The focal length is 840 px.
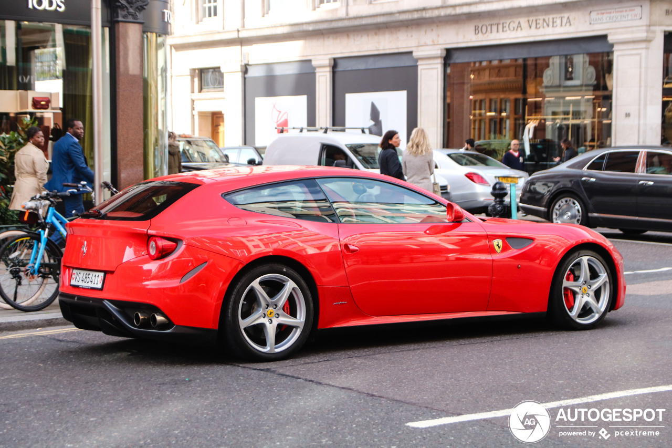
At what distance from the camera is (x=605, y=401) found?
15.9ft

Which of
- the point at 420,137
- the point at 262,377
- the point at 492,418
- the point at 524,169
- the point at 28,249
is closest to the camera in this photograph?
the point at 492,418

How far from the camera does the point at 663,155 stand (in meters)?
13.6

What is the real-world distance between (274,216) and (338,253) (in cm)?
52

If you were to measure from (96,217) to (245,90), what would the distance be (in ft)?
90.2

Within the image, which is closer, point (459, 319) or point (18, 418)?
point (18, 418)

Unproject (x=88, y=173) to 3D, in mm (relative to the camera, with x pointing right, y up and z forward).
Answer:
(-2971, 613, 10133)

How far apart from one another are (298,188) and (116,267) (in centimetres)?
143

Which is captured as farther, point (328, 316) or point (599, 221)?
point (599, 221)

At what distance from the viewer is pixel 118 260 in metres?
5.59

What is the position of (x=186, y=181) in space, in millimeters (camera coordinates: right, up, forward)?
(-1070, 305, 6035)

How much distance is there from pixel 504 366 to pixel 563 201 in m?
9.72

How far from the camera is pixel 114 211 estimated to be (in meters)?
6.03

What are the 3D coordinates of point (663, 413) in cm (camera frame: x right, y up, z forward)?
(180, -104, 462)

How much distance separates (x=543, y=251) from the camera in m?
6.69

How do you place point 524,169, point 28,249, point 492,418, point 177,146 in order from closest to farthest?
point 492,418, point 28,249, point 177,146, point 524,169

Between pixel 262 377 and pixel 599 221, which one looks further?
pixel 599 221

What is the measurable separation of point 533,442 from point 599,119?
2113cm

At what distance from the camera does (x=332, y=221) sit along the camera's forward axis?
6.09 m

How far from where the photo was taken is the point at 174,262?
5.43 meters

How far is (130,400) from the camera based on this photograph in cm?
486

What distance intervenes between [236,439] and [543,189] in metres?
12.0

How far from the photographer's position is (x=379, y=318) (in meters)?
6.15
